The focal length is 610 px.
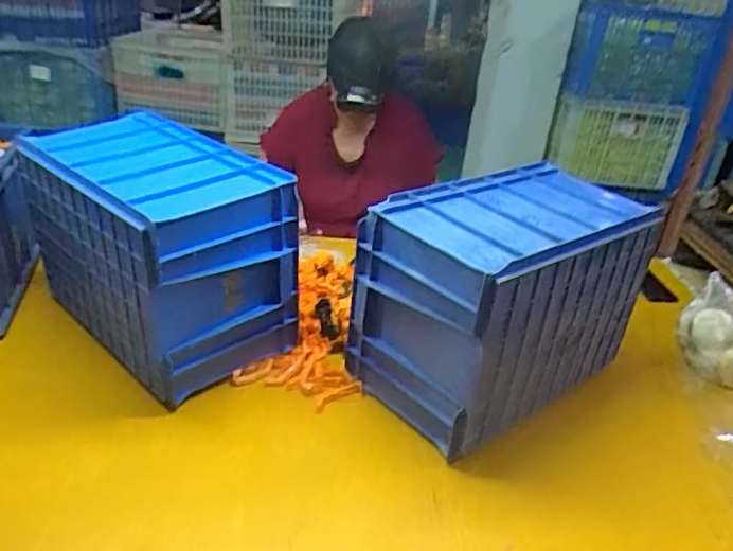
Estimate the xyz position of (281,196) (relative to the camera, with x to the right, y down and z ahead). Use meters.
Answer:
(-0.140, -0.130, 0.996)

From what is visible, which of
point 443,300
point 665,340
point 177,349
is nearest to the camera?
point 443,300

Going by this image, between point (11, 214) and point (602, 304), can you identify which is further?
point (11, 214)

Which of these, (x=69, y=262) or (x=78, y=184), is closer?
(x=78, y=184)

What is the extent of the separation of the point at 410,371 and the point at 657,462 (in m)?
0.420

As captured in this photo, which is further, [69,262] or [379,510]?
[69,262]

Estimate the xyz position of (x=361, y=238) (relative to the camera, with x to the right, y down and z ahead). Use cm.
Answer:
(-0.8, -6.0, 98.8)

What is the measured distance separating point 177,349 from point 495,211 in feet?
1.889

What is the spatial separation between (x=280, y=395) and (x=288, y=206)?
0.330m

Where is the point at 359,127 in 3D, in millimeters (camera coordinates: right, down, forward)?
(-18, -382, 1566)

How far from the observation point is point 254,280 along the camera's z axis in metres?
1.037

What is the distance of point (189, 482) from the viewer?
864 millimetres

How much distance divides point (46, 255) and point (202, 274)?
44.8 cm

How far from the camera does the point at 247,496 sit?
0.860m

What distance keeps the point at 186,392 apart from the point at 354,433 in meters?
0.292

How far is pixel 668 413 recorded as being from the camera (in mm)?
1103

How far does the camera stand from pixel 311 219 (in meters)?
1.782

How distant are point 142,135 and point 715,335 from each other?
1.239 meters

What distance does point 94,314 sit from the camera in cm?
110.3

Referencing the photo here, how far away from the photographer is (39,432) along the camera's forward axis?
3.347ft

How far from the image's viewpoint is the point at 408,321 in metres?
0.972

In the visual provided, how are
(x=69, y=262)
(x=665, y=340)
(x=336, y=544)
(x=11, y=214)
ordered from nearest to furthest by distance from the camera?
(x=336, y=544)
(x=69, y=262)
(x=11, y=214)
(x=665, y=340)

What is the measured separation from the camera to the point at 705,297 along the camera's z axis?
130.2cm
